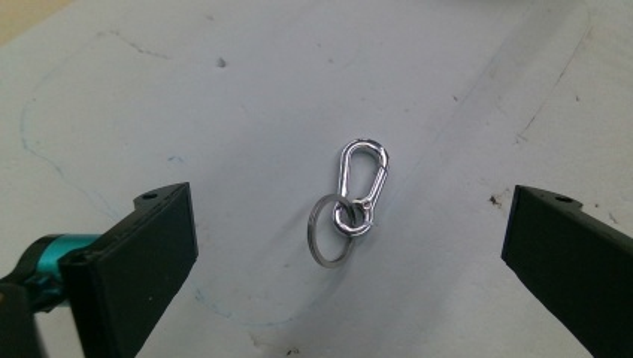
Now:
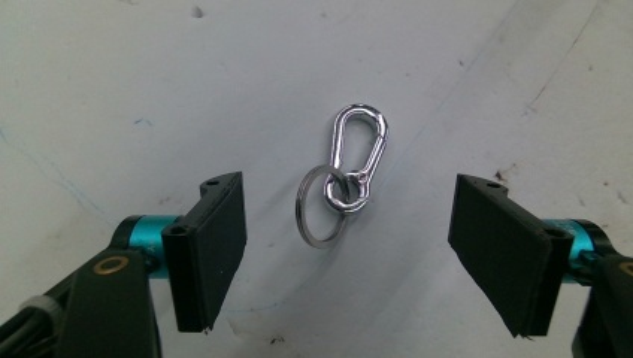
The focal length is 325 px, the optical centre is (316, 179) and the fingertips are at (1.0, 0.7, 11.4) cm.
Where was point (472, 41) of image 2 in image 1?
[465, 78]
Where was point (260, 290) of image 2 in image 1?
[277, 306]
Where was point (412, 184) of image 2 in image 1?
[413, 209]
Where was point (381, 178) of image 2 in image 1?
[384, 204]
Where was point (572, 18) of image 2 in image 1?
[557, 54]
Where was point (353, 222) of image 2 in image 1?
[359, 244]
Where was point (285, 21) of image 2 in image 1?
[297, 67]
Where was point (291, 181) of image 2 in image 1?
[303, 208]
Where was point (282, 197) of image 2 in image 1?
[296, 223]
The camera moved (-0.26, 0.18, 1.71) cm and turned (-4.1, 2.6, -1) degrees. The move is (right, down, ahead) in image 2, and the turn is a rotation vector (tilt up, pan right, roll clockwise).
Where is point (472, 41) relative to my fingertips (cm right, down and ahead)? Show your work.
Match in image 1: (465, 78)
Lens distortion: small
With the camera's turn undone = (465, 78) rotated by (4.1, -2.6, 1) degrees = (453, 57)
Shift in x = 453 - 472 = -19 px
Pixels from centre = 453 - 316 = 137 px
Depth = (focal length × move right - pixels from centre × move ahead) / shift = (325 × (-0.26) - 137 × 1.71) / (-19) = (-84.5 - 234.27) / (-19) = -318.77 / (-19) = 16.8 cm
Right of the camera = (x - centre x) × depth / focal length = (472 - 316) × 16.8 / 325 = 8.1 cm
Down from the camera = (y - centre y) × depth / focal length = (41 - 179) × 16.8 / 325 = -7.1 cm
Offset = (right, down, depth) - fingertips = (8.1, -7.1, 16.8) - (1.0, 0.7, 11.4) = (7.1, -7.8, 5.4) cm
Between the fingers? no
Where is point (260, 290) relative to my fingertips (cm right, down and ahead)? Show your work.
Match in image 1: (277, 306)
Lens distortion: small
With the camera's turn undone = (277, 306) rotated by (4.1, -2.6, 1) degrees = (261, 280)
Shift in y = 280 - 290 = -10 px
Pixels from centre = 280 - 179 = 101 px
Depth = (focal length × move down - pixels from centre × move ahead) / shift = (325 × 0.18 - 101 × 1.71) / (-10) = (58.5 - 172.71) / (-10) = -114.21 / (-10) = 11.4 cm
Right of the camera = (x - centre x) × depth / focal length = (260 - 316) × 11.4 / 325 = -2.0 cm
Down from the camera = (y - centre y) × depth / focal length = (290 - 179) × 11.4 / 325 = 3.9 cm
Offset = (right, down, depth) - fingertips = (-2.0, 3.9, 11.4) - (1.0, 0.7, 11.4) = (-3.0, 3.2, 0.0) cm
Between the fingers? no
